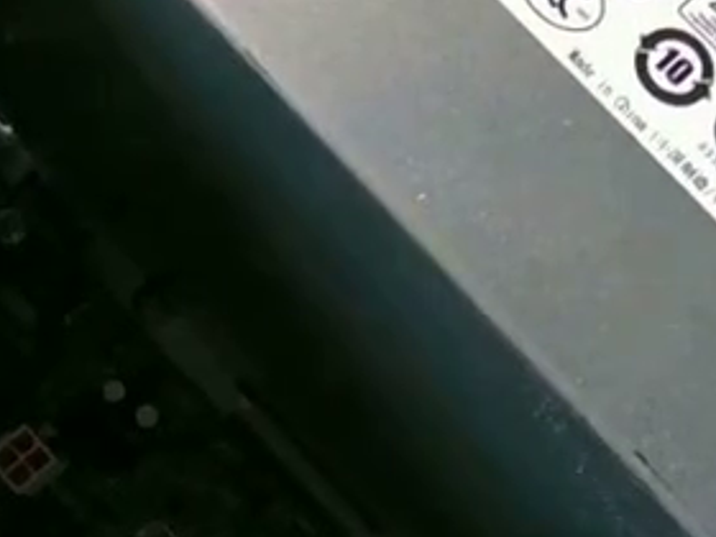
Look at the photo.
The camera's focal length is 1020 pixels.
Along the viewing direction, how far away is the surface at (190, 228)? I'd estimate 15.3 cm.
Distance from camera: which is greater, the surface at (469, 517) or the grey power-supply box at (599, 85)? I think the surface at (469, 517).
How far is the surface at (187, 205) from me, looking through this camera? 14.1 cm from the camera.
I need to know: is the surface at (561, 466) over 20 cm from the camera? no
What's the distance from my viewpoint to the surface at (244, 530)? Estimated at 20.9 cm.
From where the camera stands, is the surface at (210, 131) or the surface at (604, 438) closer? The surface at (604, 438) is nearer the lens.
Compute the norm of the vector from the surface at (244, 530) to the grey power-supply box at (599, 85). 14.9 cm or so.
